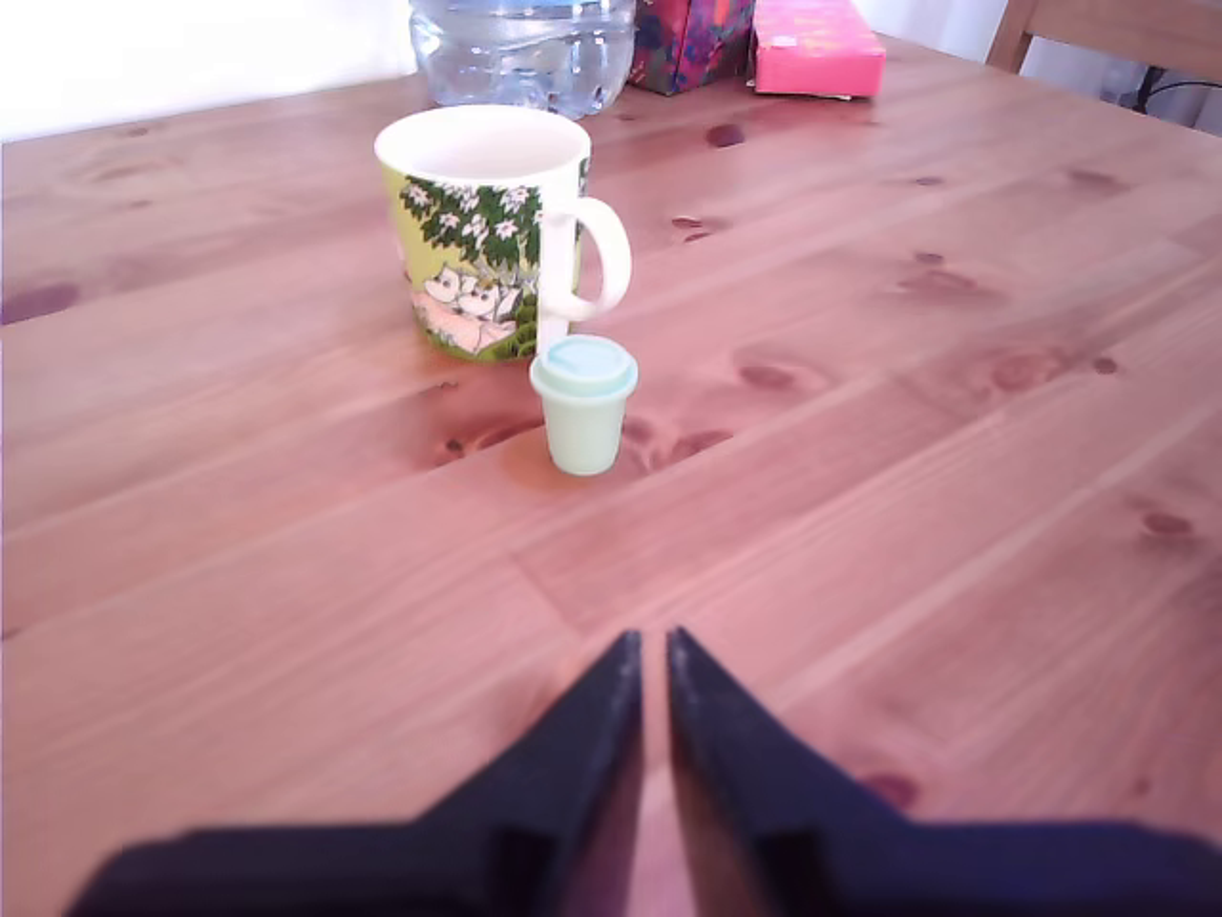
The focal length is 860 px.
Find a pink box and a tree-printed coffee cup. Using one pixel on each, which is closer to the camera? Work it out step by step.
Pink box: at (820, 46), depth ≈ 62.3 cm
Tree-printed coffee cup: at (480, 230), depth ≈ 32.1 cm
Depths: 32.1 < 62.3
Closer to the camera: tree-printed coffee cup
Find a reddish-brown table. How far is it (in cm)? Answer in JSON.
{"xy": [955, 440], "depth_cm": 33.3}
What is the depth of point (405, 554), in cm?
27.8
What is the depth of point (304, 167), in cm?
51.2
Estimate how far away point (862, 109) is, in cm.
63.1
